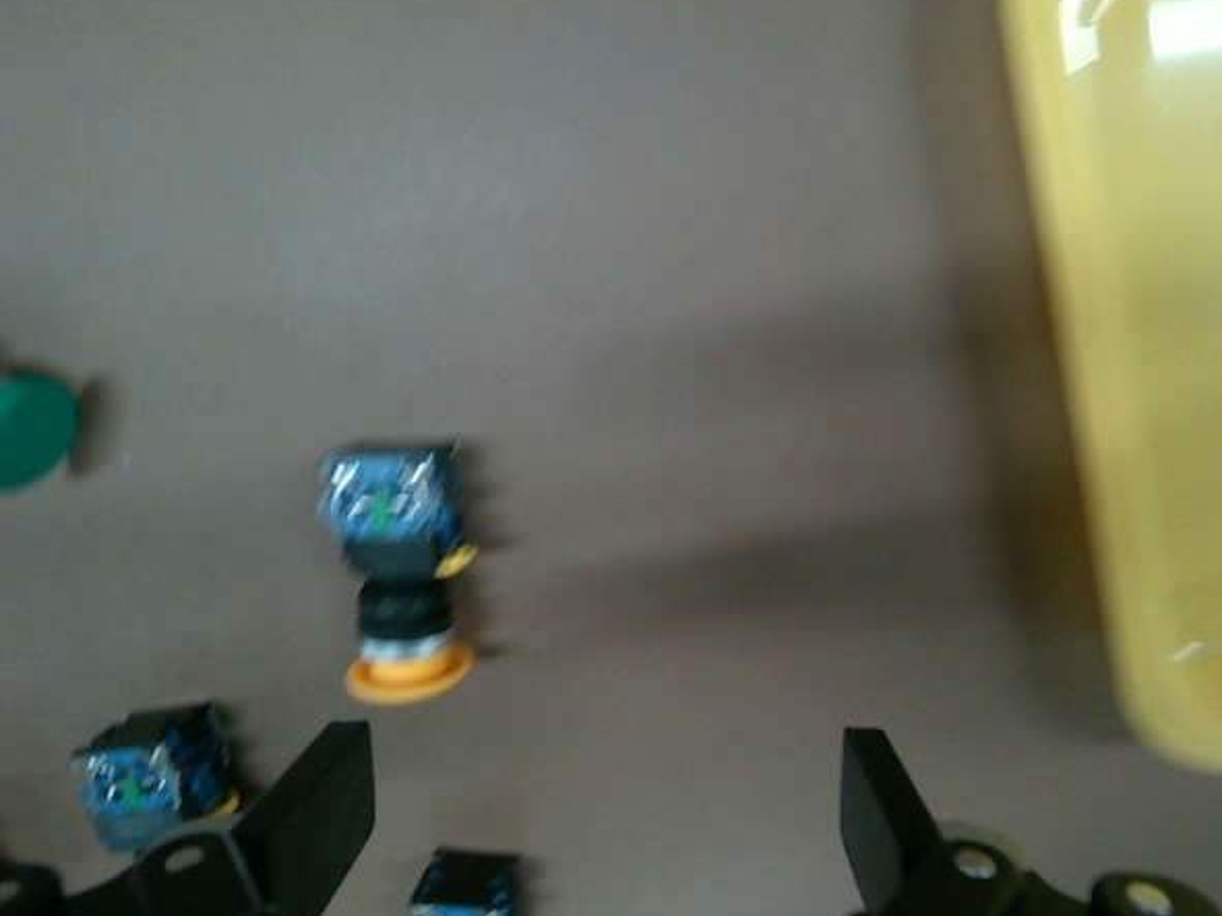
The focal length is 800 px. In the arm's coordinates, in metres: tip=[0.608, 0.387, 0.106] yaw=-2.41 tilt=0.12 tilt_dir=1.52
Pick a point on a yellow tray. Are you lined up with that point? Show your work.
Yellow tray: pixel (1165, 67)
Where the gripper would land: (656, 571)
Offset right in the picture ≈ 0.145 m
Offset up in the picture ≈ 0.151 m
Picture right, in the arm's axes = (cos(yaw), sin(yaw)) = (cos(-2.41), sin(-2.41)) = (-0.744, -0.668)
Picture up, in the arm's axes = (-sin(yaw), cos(yaw)) = (0.668, -0.744)
Move = offset right × picture right + offset up × picture up = 0.145 × (-0.744, -0.668) + 0.151 × (0.668, -0.744) = (-0.007, -0.209) m
Goal = tip + move = (0.608, 0.387) + (-0.007, -0.209) = (0.601, 0.178) m
Distance to move = √((-0.007)² + (-0.209)²) = 0.209 m
Lined up (within 0.02 m)? 0.209 ≥ 0.02, so no
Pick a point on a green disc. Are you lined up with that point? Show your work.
Green disc: pixel (38, 408)
Where the gripper would land: (656, 571)
Offset right in the picture ≈ -0.194 m
Offset up in the picture ≈ 0.058 m
Picture right, in the arm's axes = (cos(yaw), sin(yaw)) = (cos(-2.41), sin(-2.41)) = (-0.744, -0.668)
Picture up, in the arm's axes = (-sin(yaw), cos(yaw)) = (0.668, -0.744)
Move = offset right × picture right + offset up × picture up = -0.194 × (-0.744, -0.668) + 0.058 × (0.668, -0.744) = (0.183, 0.086) m
Goal = tip + move = (0.608, 0.387) + (0.183, 0.086) = (0.791, 0.473) m
Distance to move = √(0.183² + 0.086²) = 0.202 m
Lined up (within 0.02 m)? 0.202 ≥ 0.02, so no
